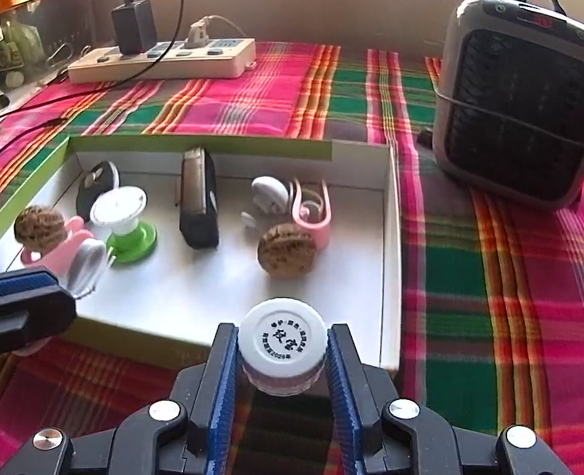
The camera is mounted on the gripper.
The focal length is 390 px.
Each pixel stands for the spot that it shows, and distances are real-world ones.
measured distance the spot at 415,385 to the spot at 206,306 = 4.3in.
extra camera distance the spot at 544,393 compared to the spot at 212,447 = 3.1in.
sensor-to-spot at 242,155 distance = 9.9in.
